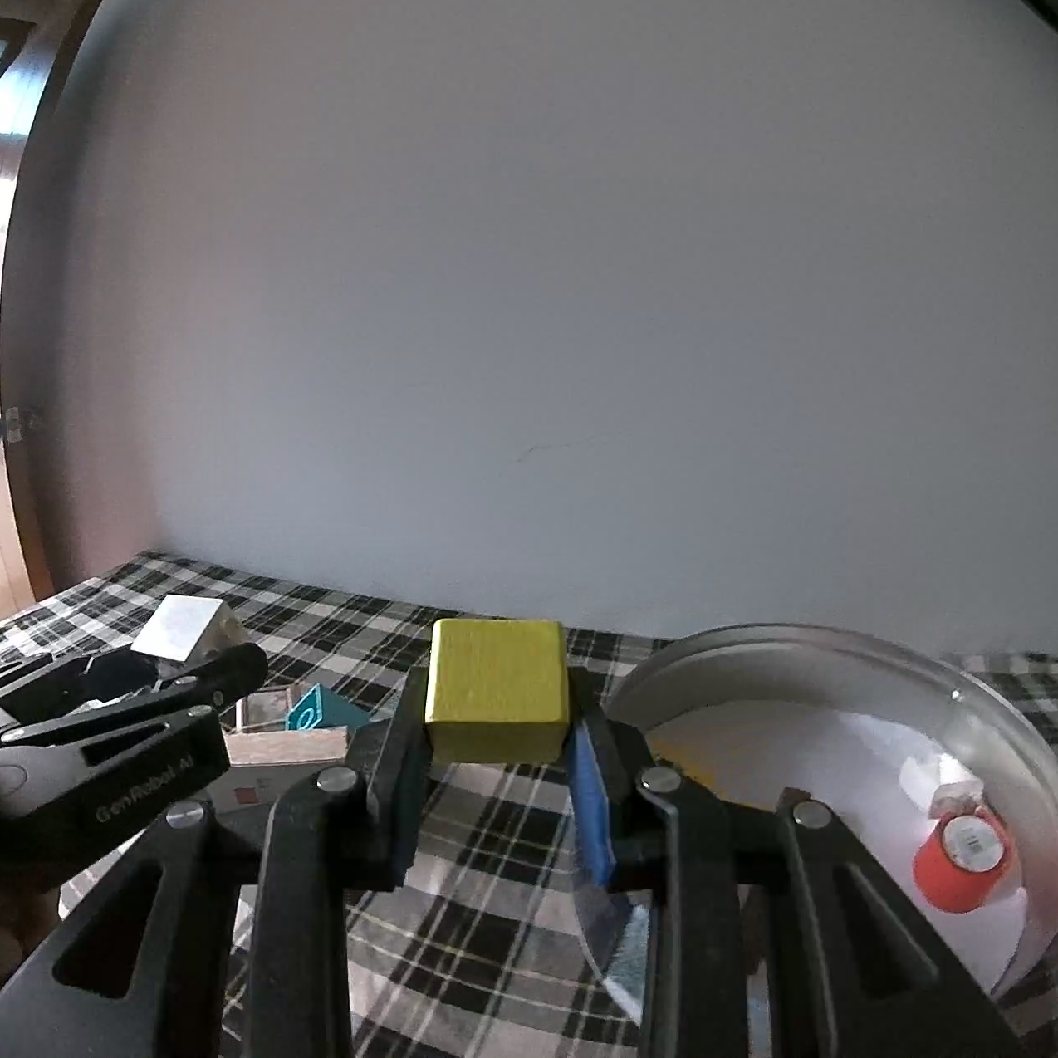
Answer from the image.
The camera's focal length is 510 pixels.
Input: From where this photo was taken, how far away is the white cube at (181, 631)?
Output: That's 0.167 m.
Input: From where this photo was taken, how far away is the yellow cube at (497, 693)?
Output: That's 0.097 m.
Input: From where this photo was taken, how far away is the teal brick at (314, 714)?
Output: That's 0.251 m.
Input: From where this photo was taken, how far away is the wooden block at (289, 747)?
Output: That's 0.219 m.
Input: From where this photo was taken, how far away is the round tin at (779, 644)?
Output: That's 0.278 m.
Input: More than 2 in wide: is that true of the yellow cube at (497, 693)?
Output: No.
